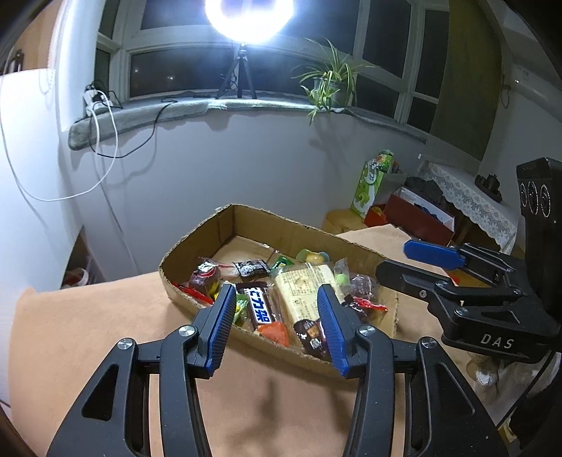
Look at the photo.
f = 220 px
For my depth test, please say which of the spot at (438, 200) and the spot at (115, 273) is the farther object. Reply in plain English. From the camera's viewpoint, the farther of the spot at (438, 200) and the spot at (115, 273) is the spot at (438, 200).
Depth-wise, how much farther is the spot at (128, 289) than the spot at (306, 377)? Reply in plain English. Measured from the camera, the spot at (128, 289) sits behind the spot at (306, 377) by 1.8 in.
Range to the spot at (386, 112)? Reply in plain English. The spot at (386, 112) sits 62.9 in from the camera.
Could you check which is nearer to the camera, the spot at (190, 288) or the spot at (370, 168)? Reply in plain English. Measured from the camera, the closer of the spot at (190, 288) and the spot at (370, 168) is the spot at (190, 288).
